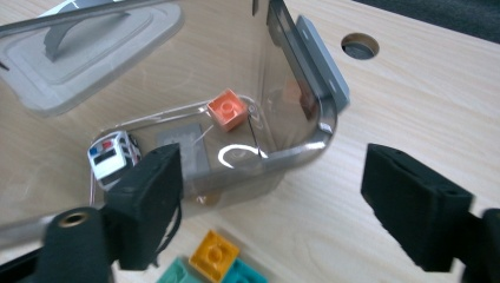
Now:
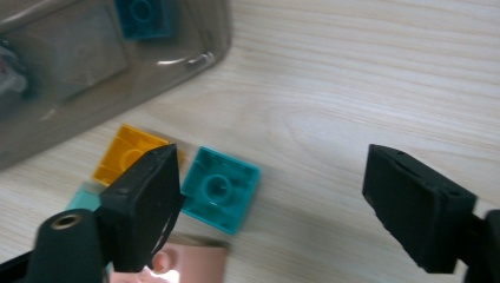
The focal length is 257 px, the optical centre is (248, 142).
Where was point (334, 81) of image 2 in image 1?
[341, 221]
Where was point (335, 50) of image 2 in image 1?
[346, 198]
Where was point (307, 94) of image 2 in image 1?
[323, 227]
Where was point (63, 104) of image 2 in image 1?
hidden
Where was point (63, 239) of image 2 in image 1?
on the gripper
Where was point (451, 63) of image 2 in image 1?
hidden
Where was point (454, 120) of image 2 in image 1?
[411, 267]
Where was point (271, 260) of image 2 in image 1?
out of view
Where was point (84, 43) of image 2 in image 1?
[183, 151]
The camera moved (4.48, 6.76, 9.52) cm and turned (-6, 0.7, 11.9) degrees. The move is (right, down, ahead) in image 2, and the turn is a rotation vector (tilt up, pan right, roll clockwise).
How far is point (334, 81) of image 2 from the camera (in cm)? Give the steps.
In image 1: (341, 221)
Lens distortion: small
With the camera's turn undone = (341, 221) rotated by (6, -0.7, -11.9) degrees = (347, 172)
Parallax in y = 172 - 81 = 91 px
Pixels from centre = 172 - 142 = 30 px
Depth = (focal length * move down - pixels from centre * move ahead) / parallax = (257 * 6.76 - 30 * 9.52) / 91 = (1737.32 - 285.6) / 91 = 1451.72 / 91 = 16.0 cm
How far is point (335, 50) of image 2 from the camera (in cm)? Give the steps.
In image 1: (346, 198)
Lens distortion: small
With the camera's turn undone = (346, 198) rotated by (6, -0.7, -11.9) degrees = (348, 150)
Parallax in y = 150 - 50 = 100 px
Pixels from centre = 150 - 142 = 8 px
Depth = (focal length * move down - pixels from centre * move ahead) / parallax = (257 * 6.76 - 8 * 9.52) / 100 = (1737.32 - 76.16) / 100 = 1661.16 / 100 = 16.6 cm
